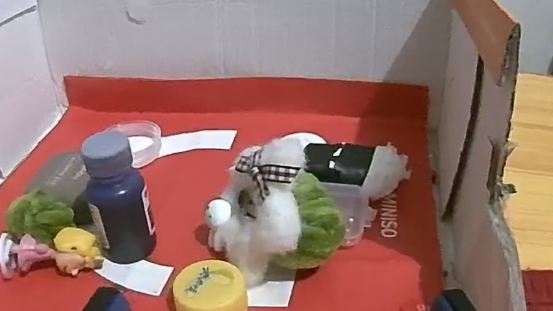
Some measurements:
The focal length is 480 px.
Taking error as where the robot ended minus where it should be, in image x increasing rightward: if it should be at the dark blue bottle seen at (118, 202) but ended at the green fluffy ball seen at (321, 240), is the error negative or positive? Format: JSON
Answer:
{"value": "positive"}
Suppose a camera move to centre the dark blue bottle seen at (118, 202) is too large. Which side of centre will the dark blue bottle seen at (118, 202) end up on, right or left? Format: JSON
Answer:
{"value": "right"}
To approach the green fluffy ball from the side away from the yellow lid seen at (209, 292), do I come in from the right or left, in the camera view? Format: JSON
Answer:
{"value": "right"}
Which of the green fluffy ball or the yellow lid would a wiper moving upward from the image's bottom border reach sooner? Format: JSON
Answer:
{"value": "the yellow lid"}
